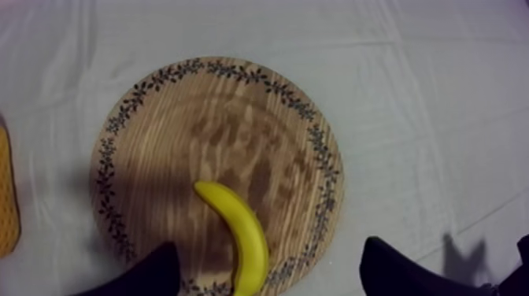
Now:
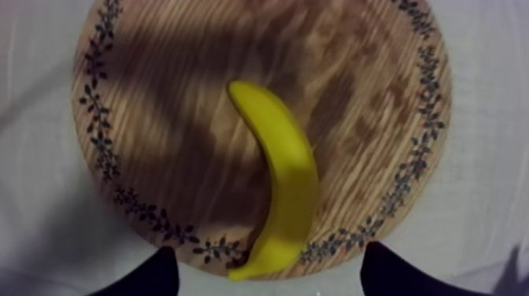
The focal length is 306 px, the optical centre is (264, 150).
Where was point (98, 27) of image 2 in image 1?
[101, 161]
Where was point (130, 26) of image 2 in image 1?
[123, 158]
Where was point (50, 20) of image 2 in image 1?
[65, 158]
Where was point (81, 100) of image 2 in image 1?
[100, 211]
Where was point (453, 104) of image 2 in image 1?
[341, 156]
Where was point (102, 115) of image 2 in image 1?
[117, 219]
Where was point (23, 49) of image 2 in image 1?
[47, 181]
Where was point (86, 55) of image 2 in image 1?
[98, 181]
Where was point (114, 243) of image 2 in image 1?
out of view
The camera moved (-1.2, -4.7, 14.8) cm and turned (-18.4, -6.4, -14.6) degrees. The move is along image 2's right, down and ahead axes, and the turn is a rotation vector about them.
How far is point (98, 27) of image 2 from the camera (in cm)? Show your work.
Same point in image 1: (101, 161)
Lens distortion: too large to triangulate
Depth ≈ 22.9 cm
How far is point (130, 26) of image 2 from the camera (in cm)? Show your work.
Same point in image 1: (123, 158)
Lens distortion: too large to triangulate
Depth ≈ 23.4 cm
